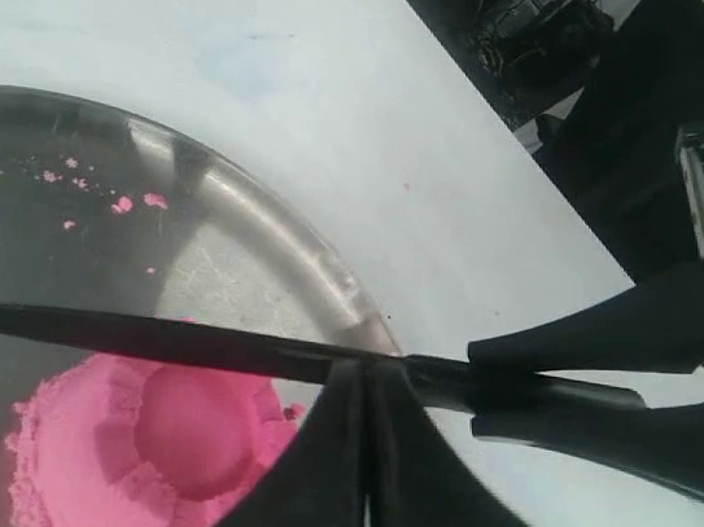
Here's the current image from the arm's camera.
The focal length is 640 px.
in the picture how much farther away the spot at [528, 8] is than the spot at [446, 313]
Measure in centimetres.
264.1 cm
What is the true 3D distance from the spot at [528, 8] to the spot at [641, 326]? Measure in centimetres.
319.4 cm
What is the range offset of the spot at [602, 290] behind the spot at [641, 326]? Measure in centimetres.
38.2 cm
Q: distance between the spot at [657, 140] and the spot at [446, 290]? Measure in centimetres.
67.7 cm
dist the spot at [446, 313] to the spot at [602, 290]? Measure in centimetres.
23.5 cm
Check: the spot at [657, 140] nearer than 210 cm to camera?
yes
